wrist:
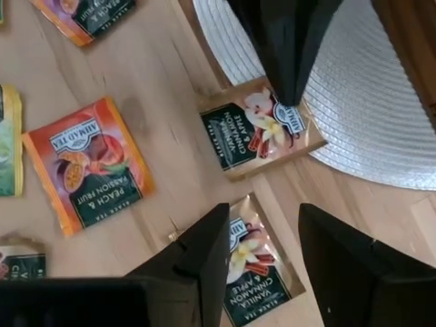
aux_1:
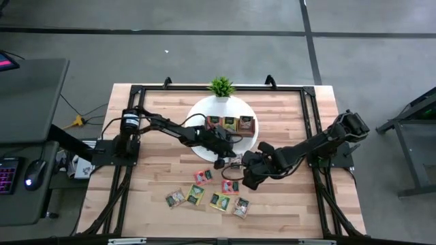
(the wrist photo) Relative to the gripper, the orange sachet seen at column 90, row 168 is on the left.
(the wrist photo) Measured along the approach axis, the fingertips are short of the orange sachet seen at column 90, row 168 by 9 cm.
